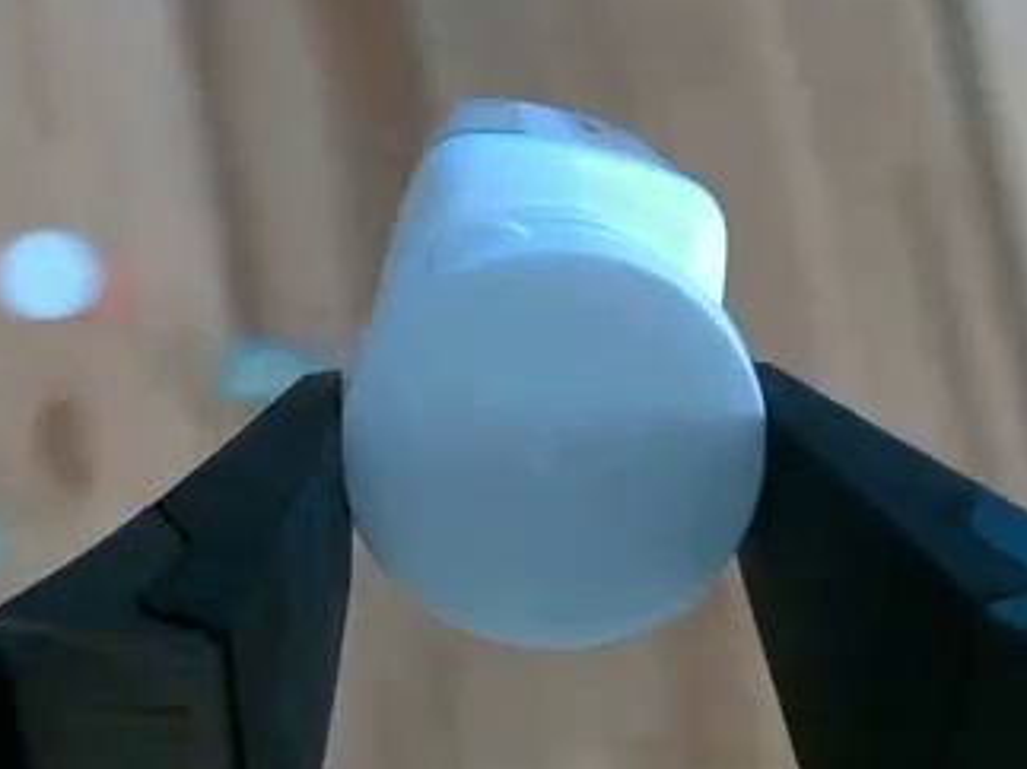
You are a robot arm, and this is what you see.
Before I do anything, I need to know how wide the round white cap at (x=554, y=392) is. No need to be exact.
=> 4 cm
